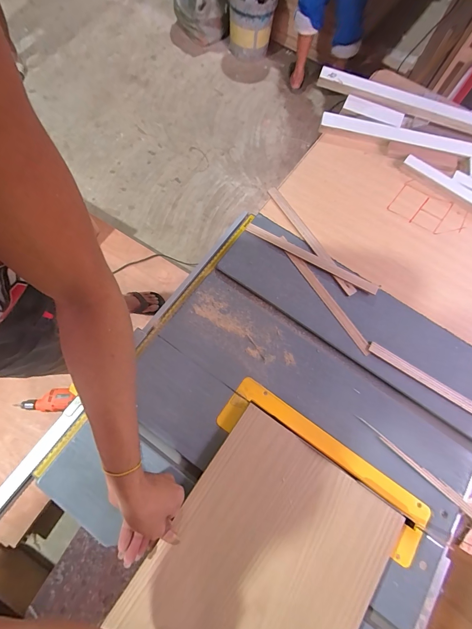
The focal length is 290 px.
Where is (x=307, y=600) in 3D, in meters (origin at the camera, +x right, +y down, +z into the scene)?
(0.096, 0.384, 0.388)

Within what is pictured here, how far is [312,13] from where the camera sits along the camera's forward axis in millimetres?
1473

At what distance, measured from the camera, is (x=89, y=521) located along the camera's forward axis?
42.5 cm

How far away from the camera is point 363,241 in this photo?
0.593m

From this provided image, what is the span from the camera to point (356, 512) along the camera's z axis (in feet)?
1.394

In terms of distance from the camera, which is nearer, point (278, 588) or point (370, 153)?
point (278, 588)

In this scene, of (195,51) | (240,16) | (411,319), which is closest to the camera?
(411,319)

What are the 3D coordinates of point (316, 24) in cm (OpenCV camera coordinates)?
(42.1, -152.1, 151.7)

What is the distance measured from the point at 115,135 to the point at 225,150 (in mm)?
626

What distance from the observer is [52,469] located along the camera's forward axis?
0.445 m

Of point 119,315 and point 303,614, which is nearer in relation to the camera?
point 119,315

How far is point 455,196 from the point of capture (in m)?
0.624

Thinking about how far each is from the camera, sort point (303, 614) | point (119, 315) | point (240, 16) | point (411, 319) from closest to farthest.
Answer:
1. point (119, 315)
2. point (303, 614)
3. point (411, 319)
4. point (240, 16)

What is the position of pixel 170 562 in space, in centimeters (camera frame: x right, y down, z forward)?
(-9.1, 34.5, 40.2)

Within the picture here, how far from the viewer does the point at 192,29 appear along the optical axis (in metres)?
1.833

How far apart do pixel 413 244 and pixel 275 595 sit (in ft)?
2.109

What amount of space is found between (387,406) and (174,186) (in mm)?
1526

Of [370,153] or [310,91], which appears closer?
[370,153]

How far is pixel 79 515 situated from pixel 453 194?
36.12 inches

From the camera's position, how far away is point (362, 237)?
1.957 ft

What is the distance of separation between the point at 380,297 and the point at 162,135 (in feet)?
5.417

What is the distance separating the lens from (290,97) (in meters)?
1.833

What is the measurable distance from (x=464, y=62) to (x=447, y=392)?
4.333 feet
